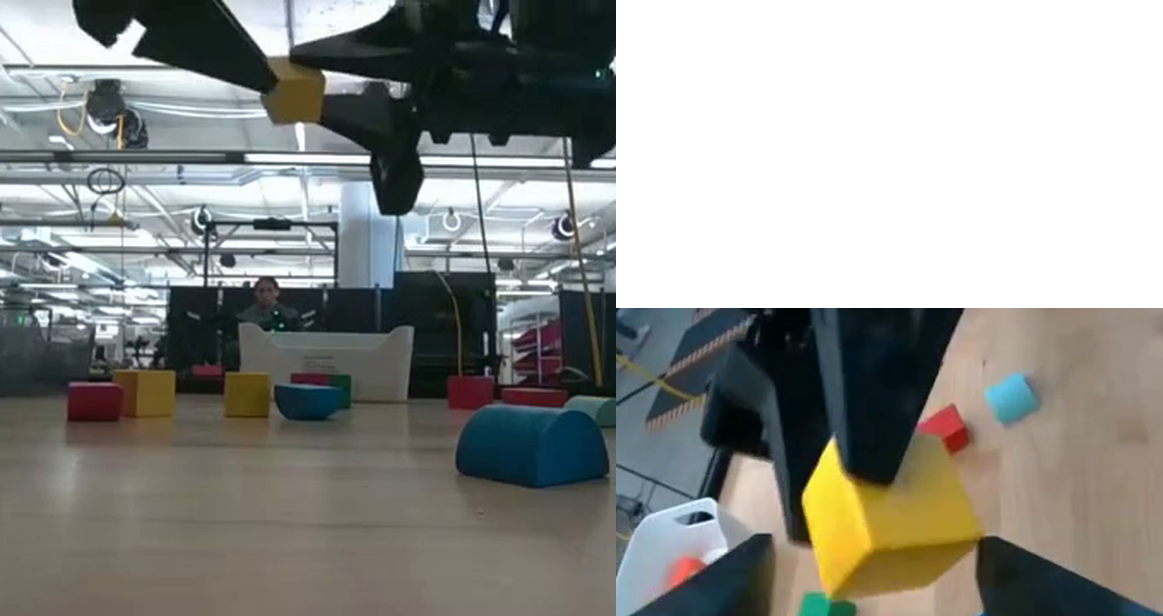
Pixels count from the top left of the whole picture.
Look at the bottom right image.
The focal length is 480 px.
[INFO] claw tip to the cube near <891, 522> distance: 0.5 in
